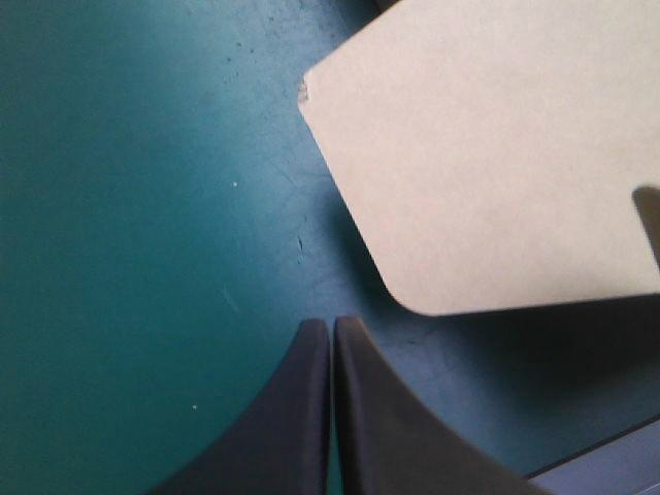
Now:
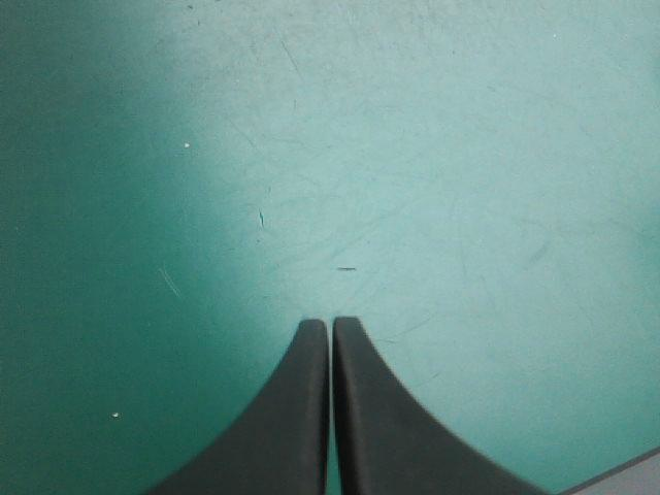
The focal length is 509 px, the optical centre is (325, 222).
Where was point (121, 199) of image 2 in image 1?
[185, 233]
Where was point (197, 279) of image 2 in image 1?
[251, 297]
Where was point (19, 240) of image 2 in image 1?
[108, 271]
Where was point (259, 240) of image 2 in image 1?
[299, 262]
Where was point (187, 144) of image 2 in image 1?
[235, 183]
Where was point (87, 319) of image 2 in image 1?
[167, 332]
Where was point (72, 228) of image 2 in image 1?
[149, 259]
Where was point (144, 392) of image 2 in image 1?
[217, 389]
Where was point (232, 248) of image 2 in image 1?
[278, 269]
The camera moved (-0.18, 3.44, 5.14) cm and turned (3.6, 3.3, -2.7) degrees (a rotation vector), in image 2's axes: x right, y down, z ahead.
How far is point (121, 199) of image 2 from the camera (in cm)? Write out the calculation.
Same point in image 1: (185, 233)
Lens distortion: small
Corrected for the turn = (185, 233) rotated by (-3.6, -3.3, 2.7) degrees = (151, 258)
Parallax in y = 258 - 199 = 59 px
Pixels from centre = 258 - 222 = 36 px
Depth = (focal length × move down - pixels from centre × move ahead) / parallax = (509 × 3.44 - 36 × 5.14) / 59 = (1750.96 - 185.04) / 59 = 1565.92 / 59 = 26.5 cm
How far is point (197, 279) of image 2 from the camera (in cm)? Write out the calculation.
Same point in image 1: (251, 297)
Lens distortion: small
Corrected for the turn = (251, 297) rotated by (-3.6, -3.3, 2.7) degrees = (215, 327)
Parallax in y = 327 - 279 = 48 px
Pixels from centre = 327 - 222 = 105 px
Depth = (focal length × move down - pixels from centre × move ahead) / parallax = (509 × 3.44 - 105 × 5.14) / 48 = (1750.96 - 539.7) / 48 = 1211.26 / 48 = 25.2 cm
